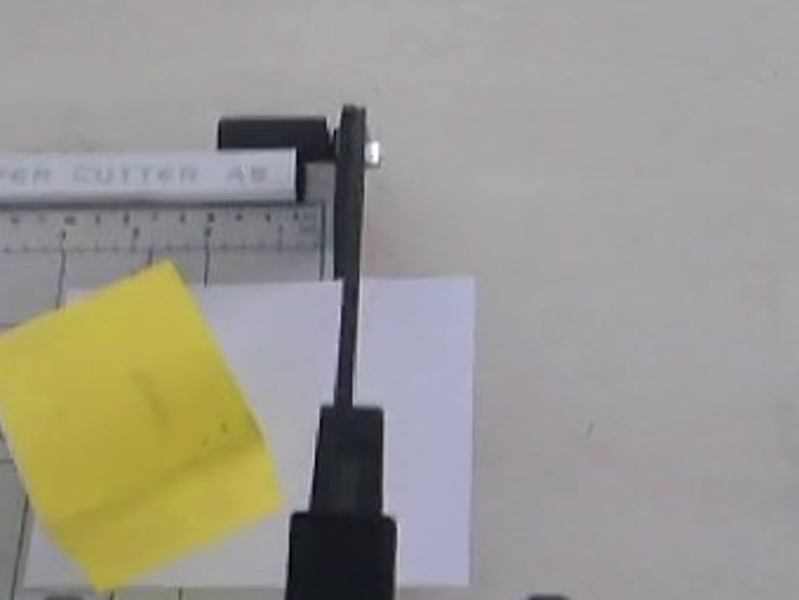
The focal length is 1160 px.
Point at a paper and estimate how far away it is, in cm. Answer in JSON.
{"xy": [135, 436], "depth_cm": 29.7}
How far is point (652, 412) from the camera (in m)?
0.39
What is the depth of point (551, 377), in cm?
40.1
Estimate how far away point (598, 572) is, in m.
0.37
